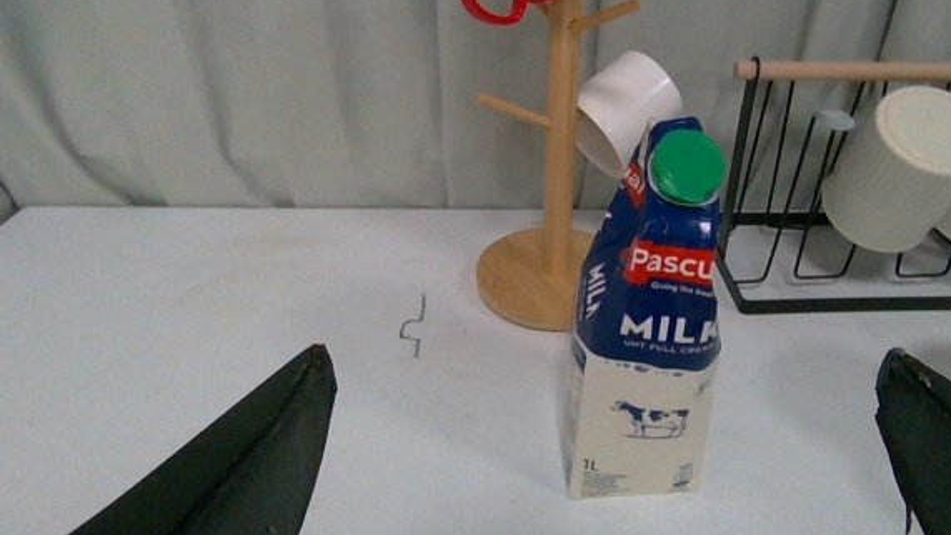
**Question:** how far sideways is the wooden stand at pixel x=527, y=270 from the tool tip
(in cm) Digits only. Count left as positive.
**Answer:** 1.3

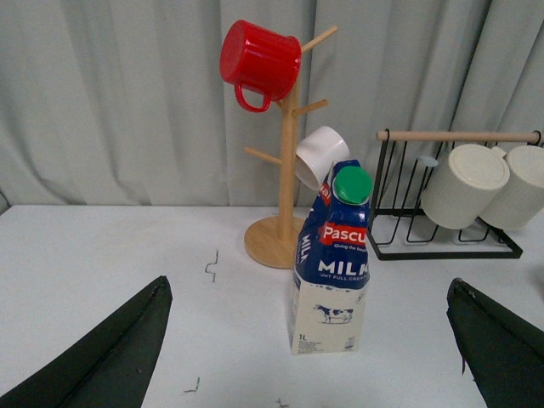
**Question:** how far sideways is the cup at pixel x=259, y=61 from the tool tip
(in cm) Digits only. Use signs: + is left.
**Answer:** 2.1

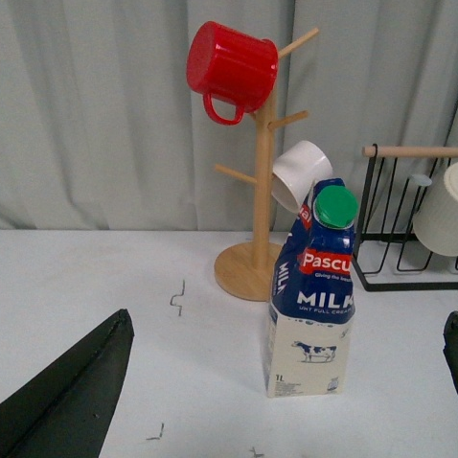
**Question:** how far sideways is the cup at pixel x=232, y=65 from the tool tip
(in cm) Digits only. Use signs: + is left.
**Answer:** 2.1

